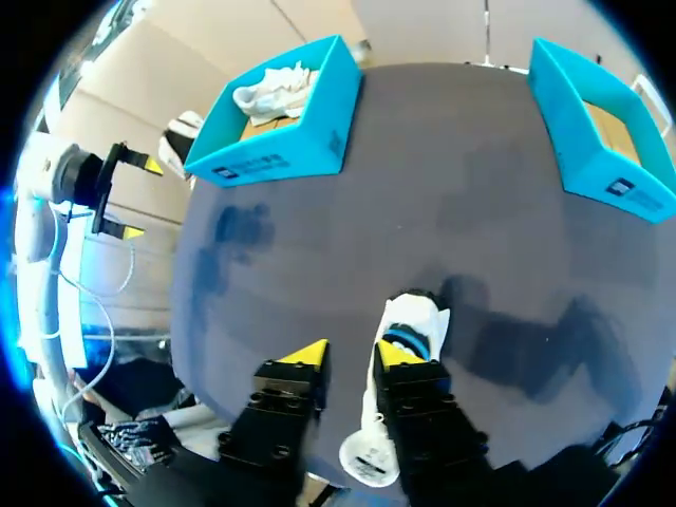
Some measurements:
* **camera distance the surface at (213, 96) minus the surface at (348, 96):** 36.9 in
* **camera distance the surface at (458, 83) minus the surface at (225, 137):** -6.1 in
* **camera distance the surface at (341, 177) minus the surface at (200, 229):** -6.2 in
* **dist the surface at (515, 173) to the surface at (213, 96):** 89.2 in
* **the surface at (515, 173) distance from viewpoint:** 10.7 in
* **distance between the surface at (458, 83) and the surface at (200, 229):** 30.0 in
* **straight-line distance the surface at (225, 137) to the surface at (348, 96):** 14.4 in
